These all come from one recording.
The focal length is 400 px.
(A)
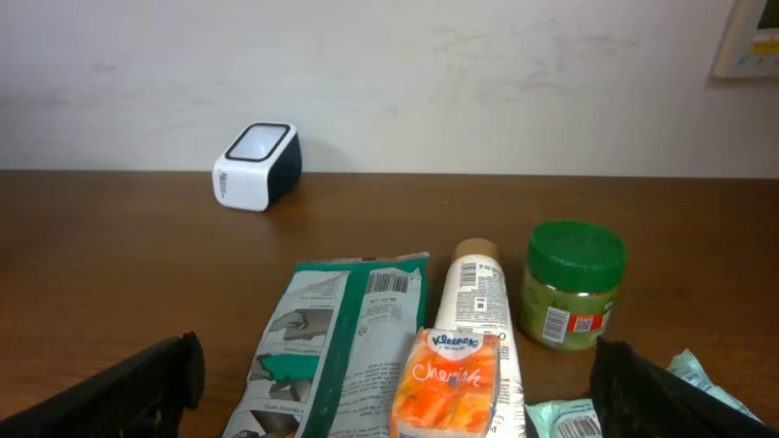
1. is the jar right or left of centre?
right
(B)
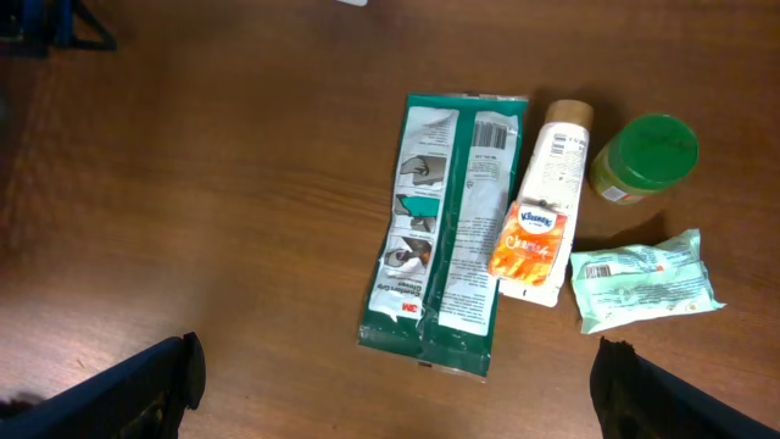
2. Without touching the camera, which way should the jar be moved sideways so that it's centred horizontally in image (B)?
left
